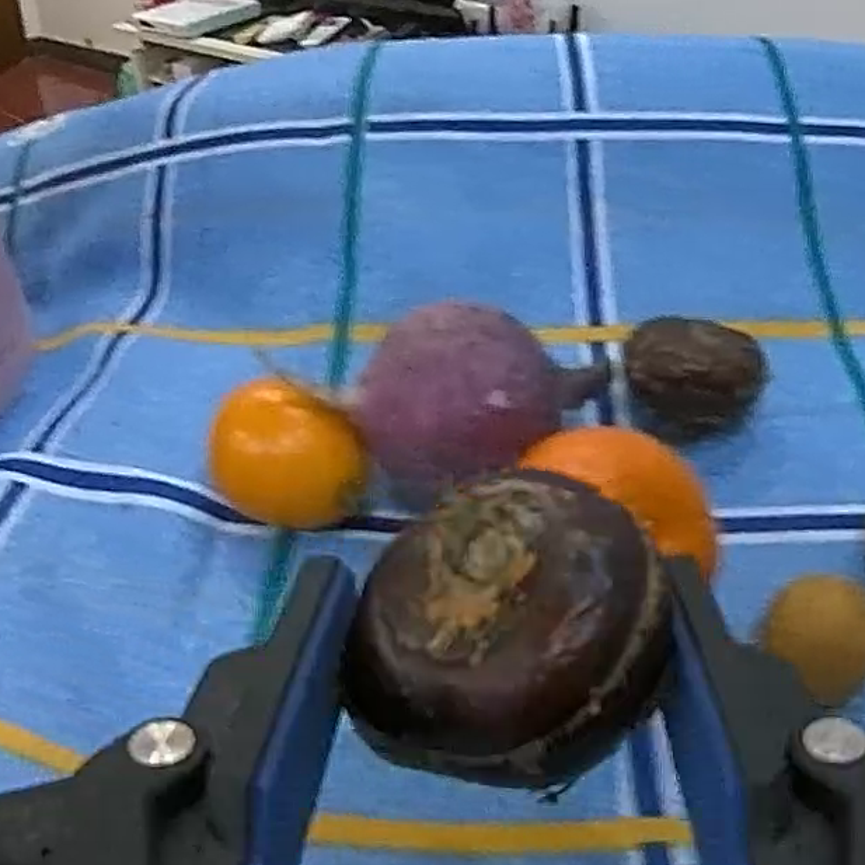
1. To have a horizontal scan of the image reach the dark brown passion fruit at column 511, row 630 before the small orange fruit at column 285, row 453, should it begin at the right or left edge?
Right
2. To focus on the dark brown passion fruit at column 511, row 630 instead of the small orange fruit at column 285, row 453, should a photographer set the lens nearer or farther?
Nearer
3. Does `assert z(the dark brown passion fruit at column 511, row 630) >= z(the small orange fruit at column 285, row 453)` pass, with z the distance along the camera's optical axis?
No
4. Is the dark brown passion fruit at column 511, row 630's center x pixel coordinate greater than the small orange fruit at column 285, row 453's?
Yes
5. If the photo is cropped starting at the lower edge, would the dark brown passion fruit at column 511, row 630 be removed before the small orange fruit at column 285, row 453?
Yes
